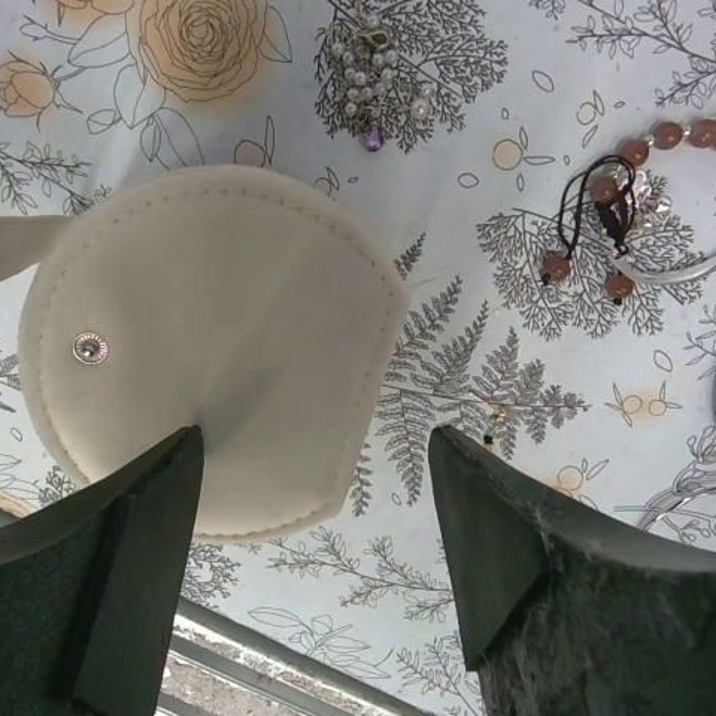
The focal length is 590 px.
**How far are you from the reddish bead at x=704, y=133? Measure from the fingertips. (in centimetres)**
roughly 14.6 centimetres

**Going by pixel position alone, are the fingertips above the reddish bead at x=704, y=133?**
no

